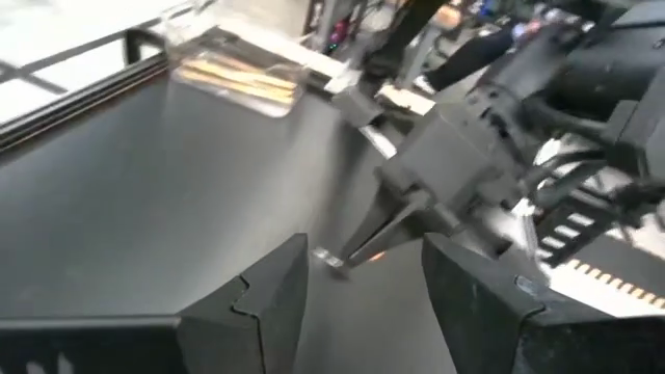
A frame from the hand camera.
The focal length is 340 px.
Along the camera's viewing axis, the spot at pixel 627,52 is 16.2 cm out.
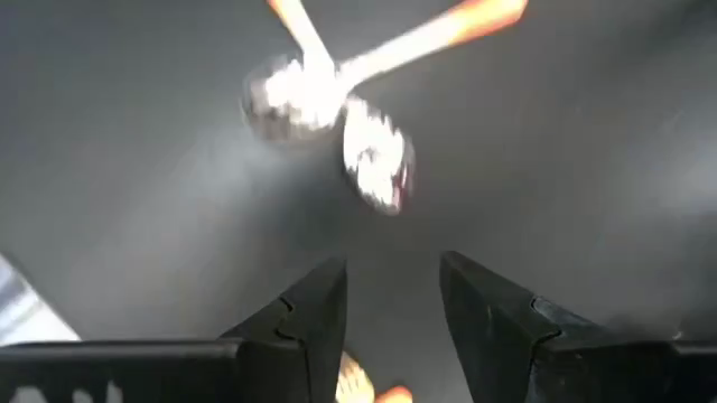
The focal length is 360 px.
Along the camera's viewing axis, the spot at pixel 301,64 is 22.6 cm out.
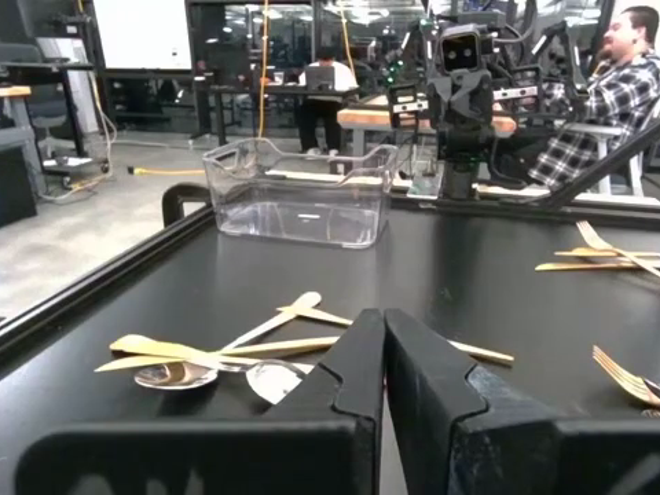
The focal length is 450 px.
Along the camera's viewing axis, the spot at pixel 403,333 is 8.8 cm out.
